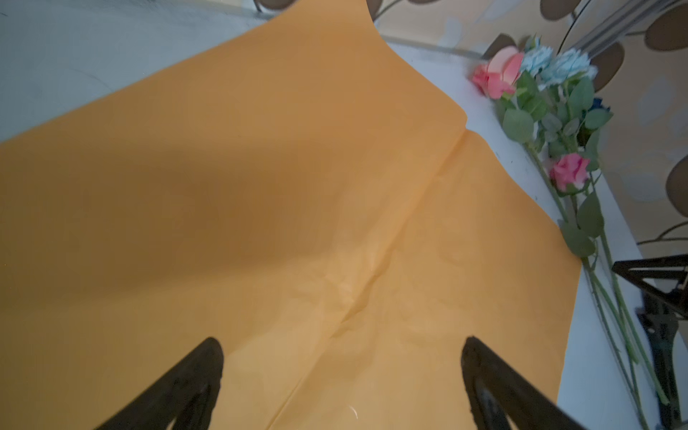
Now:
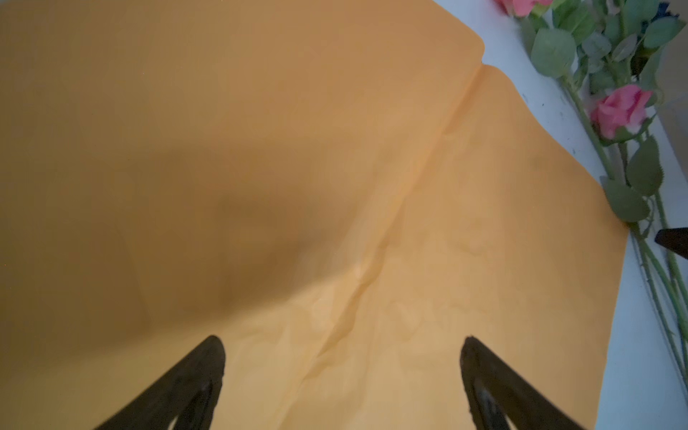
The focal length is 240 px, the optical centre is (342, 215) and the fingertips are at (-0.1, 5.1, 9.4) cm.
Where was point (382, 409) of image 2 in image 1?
[386, 369]
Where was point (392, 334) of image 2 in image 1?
[395, 314]
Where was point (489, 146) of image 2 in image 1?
[470, 187]
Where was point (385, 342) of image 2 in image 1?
[389, 319]
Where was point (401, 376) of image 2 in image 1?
[401, 347]
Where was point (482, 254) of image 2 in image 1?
[464, 266]
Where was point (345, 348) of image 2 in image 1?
[360, 318]
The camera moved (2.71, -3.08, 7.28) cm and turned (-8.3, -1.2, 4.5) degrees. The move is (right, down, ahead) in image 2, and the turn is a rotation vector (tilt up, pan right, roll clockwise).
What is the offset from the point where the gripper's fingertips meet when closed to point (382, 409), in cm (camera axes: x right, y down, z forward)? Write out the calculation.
In image 1: (386, 369)
Lens distortion: small
Corrected for the turn = (386, 369) rotated by (8.3, 1.2, -4.5) degrees = (398, 321)
Parallax in y = 321 − 409 = -88 px
Pixels from centre = 321 − 215 = 106 px
Depth = (focal length × move down − pixels from centre × move ahead) ÷ parallax = (240 × (-3.08) − 106 × 7.28) ÷ (-88) = (-739.2 − 771.68) ÷ (-88) = -1510.88 ÷ (-88) = 17.2 cm
Right of the camera ≈ 2.9 cm
Down from the camera ≈ 13.1 cm
From the fingertips = (right, down, depth) − fingertips = (2.9, 13.1, 17.2) − (-0.1, 5.1, 9.4) = (3.0, 8.0, 7.8) cm
Between the fingers? no
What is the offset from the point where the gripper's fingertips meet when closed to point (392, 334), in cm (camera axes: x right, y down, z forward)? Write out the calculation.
In image 1: (395, 314)
Lens distortion: small
Corrected for the turn = (395, 314) rotated by (8.3, 1.2, -4.5) degrees = (404, 271)
Parallax in y = 271 − 334 = -63 px
Pixels from centre = 271 − 215 = 56 px
Depth = (focal length × move down − pixels from centre × move ahead) ÷ parallax = (240 × (-3.08) − 56 × 7.28) ÷ (-63) = (-739.2 − 407.68) ÷ (-63) = -1146.88 ÷ (-63) = 18.2 cm
Right of the camera ≈ 3.8 cm
Down from the camera ≈ 8.5 cm
From the fingertips = (right, down, depth) − fingertips = (3.8, 8.5, 18.2) − (-0.1, 5.1, 9.4) = (3.9, 3.4, 8.8) cm
Between the fingers? no
